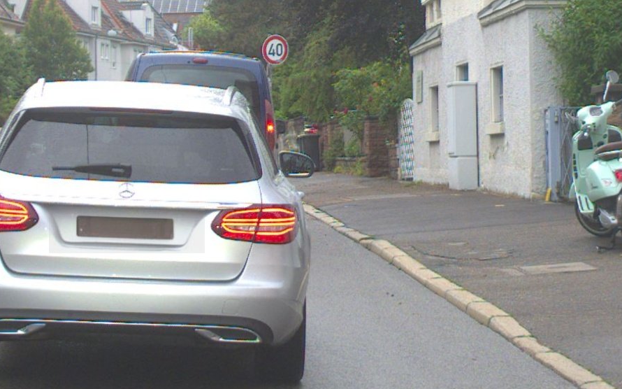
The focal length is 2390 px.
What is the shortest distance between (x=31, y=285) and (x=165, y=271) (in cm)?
60

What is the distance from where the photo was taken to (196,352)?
35.3 feet

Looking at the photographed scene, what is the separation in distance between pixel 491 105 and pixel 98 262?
69.7 feet

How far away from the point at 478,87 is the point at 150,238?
69.4 ft

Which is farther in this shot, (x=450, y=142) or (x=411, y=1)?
(x=411, y=1)

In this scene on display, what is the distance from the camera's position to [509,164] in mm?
30875

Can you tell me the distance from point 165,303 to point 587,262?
8.85 meters

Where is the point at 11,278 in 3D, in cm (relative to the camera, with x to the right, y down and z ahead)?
(-134, 37, 1077)

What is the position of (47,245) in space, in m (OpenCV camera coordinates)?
(-1.18, 0.22, 10.76)

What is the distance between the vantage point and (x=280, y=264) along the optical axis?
10.8 metres

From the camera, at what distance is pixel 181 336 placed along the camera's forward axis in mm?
10699

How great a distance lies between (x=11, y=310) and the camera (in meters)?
10.8

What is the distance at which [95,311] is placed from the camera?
35.1 feet

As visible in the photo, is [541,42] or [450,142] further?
[450,142]

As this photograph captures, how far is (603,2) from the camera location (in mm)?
27116

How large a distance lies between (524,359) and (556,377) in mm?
634

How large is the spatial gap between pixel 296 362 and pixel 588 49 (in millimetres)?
17411

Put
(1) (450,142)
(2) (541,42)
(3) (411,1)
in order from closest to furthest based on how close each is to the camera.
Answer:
1. (2) (541,42)
2. (1) (450,142)
3. (3) (411,1)

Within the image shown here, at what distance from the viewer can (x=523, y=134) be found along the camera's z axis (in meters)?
29.8

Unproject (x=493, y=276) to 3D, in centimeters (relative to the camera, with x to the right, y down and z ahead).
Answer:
(138, 62, 1823)

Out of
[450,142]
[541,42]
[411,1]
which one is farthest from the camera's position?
[411,1]

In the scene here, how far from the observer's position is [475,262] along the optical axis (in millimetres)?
19983
